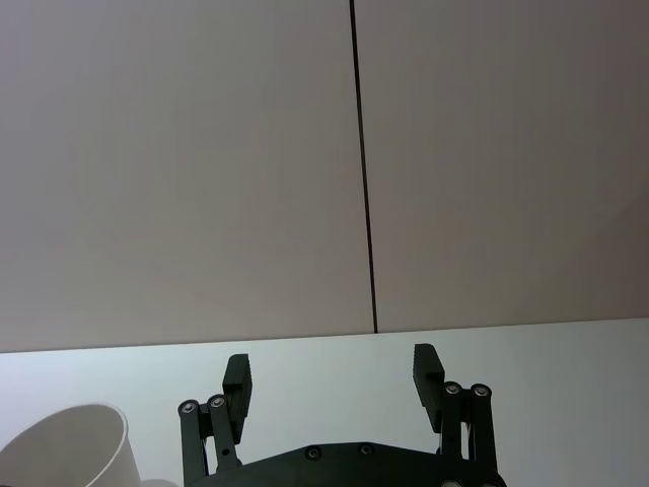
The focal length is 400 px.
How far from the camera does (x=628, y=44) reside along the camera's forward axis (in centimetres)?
35.3

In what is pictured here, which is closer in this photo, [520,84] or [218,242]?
[520,84]

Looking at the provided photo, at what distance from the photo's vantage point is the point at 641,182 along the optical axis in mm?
406

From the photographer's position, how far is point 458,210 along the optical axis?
17.19 inches

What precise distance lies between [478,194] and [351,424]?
10.77 inches

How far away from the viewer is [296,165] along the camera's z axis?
1.413 feet

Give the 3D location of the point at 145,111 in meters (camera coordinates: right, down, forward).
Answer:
(-0.187, -0.140, 0.419)

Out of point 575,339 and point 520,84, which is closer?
point 520,84

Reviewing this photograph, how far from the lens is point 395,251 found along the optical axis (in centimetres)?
46.5

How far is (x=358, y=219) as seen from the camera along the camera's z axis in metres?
0.452

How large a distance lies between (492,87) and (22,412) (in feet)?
2.050

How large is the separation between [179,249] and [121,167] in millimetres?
114

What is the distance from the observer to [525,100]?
38.2 centimetres

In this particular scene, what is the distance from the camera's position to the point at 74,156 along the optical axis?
448 mm

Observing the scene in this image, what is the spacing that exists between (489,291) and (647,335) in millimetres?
182

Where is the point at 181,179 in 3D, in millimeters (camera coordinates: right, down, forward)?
(-159, -73, 449)

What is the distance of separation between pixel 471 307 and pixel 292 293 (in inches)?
8.71

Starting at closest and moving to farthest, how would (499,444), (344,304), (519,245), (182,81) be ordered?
(499,444)
(182,81)
(519,245)
(344,304)

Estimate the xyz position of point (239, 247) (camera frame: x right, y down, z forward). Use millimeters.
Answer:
(-99, 4, 480)

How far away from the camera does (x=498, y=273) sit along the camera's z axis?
1.530 feet

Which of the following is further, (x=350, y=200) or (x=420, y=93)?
(x=350, y=200)

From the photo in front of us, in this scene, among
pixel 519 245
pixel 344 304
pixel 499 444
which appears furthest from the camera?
pixel 344 304

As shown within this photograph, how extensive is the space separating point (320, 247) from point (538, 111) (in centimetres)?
26.5
